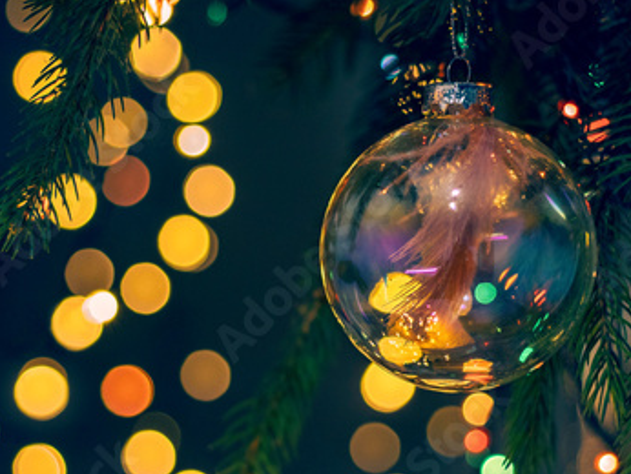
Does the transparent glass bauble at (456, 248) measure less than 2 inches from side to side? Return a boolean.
false
